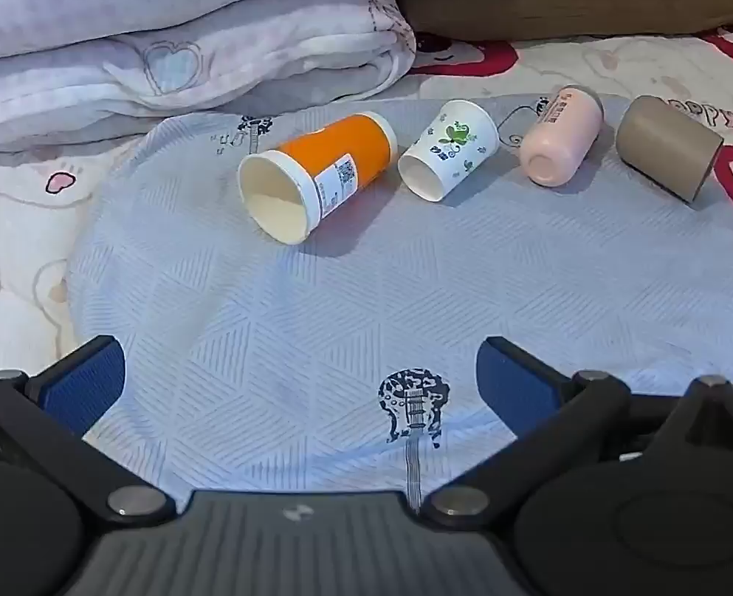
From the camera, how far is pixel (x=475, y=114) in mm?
472
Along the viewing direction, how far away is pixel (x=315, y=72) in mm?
579
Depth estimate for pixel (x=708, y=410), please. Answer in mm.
90
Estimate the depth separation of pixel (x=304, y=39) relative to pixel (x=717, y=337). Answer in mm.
134
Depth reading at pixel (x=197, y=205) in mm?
506
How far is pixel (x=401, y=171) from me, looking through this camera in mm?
496
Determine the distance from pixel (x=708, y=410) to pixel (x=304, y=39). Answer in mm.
550
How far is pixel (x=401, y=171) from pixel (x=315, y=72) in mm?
182
